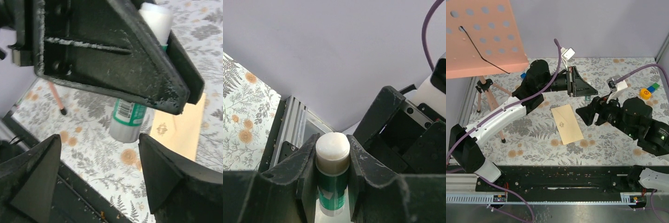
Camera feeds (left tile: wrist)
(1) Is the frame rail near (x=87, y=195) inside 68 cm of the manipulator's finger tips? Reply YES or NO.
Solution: YES
